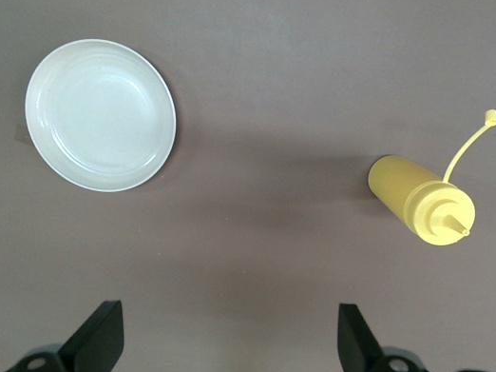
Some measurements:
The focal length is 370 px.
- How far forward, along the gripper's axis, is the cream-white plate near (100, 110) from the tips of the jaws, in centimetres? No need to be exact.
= 35
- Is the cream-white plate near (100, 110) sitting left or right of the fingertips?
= left
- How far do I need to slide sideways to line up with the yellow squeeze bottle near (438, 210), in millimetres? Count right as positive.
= +187
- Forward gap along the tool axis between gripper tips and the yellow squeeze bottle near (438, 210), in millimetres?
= 190
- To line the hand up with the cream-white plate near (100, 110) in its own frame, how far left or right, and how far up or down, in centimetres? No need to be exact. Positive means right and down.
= -20, -11
